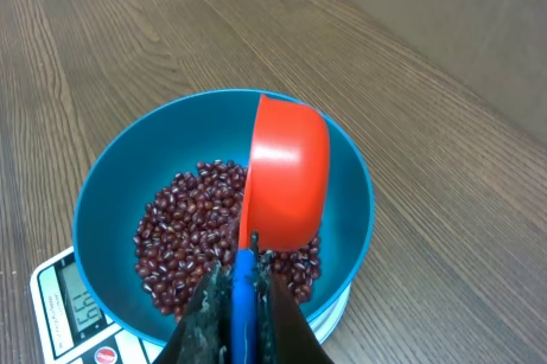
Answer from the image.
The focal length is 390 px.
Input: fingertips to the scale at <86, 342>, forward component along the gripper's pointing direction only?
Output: About 0.104 m.
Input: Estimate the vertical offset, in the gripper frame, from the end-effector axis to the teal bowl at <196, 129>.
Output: 0.031 m down.
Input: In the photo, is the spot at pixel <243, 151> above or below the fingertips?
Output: Above.
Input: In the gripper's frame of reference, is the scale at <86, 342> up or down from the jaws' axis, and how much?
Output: 0.147 m down.
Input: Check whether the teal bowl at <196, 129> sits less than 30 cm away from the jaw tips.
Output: Yes.
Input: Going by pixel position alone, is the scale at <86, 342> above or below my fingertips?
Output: Below.
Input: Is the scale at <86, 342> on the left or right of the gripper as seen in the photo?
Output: Left.
